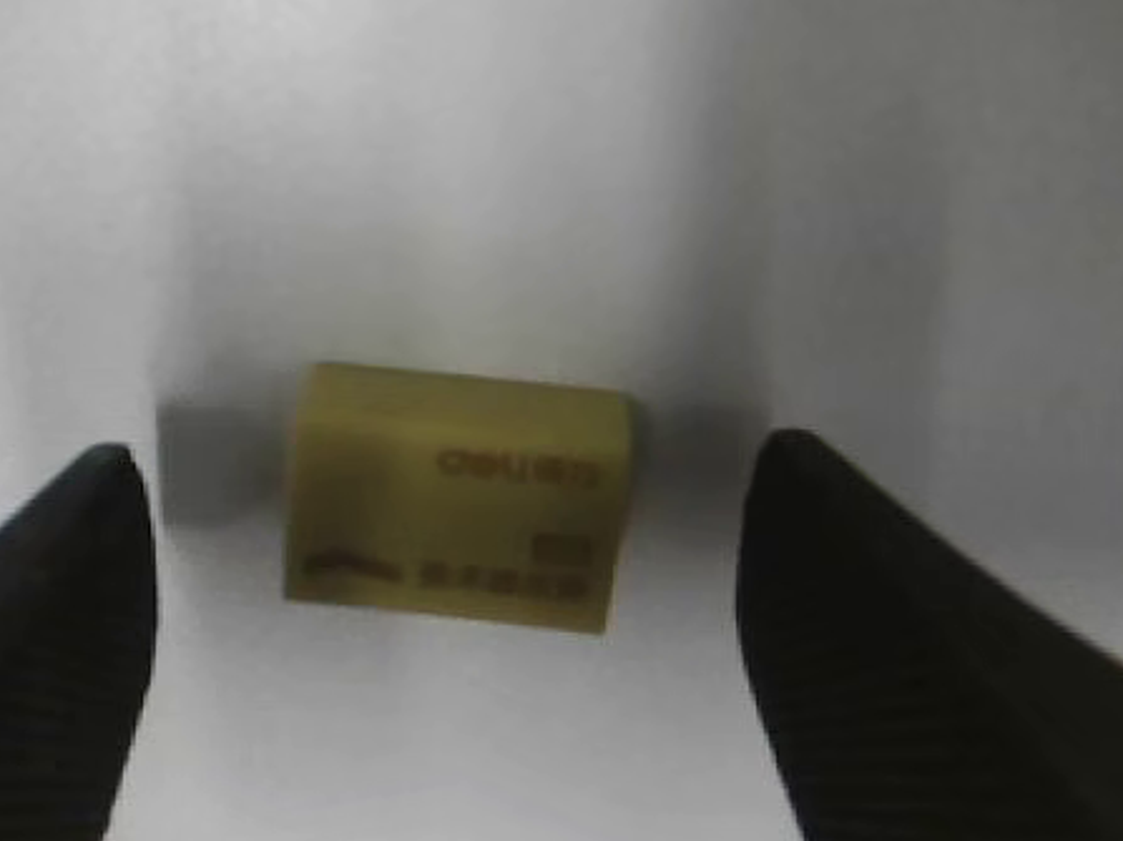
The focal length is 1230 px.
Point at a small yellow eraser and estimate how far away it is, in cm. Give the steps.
Pixel: (461, 495)
Edge pixels: (284, 477), (626, 515)
Apparent size = sqrt((626 - 284)^2 + (515 - 477)^2) = 344 px
Real size: about 3.2 cm
Distance = focal length * real size / apparent size = 1230 * 3.2 / 344 = 11.4 cm
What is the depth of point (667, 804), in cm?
13.5
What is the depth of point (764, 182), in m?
0.11
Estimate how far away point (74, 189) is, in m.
0.11
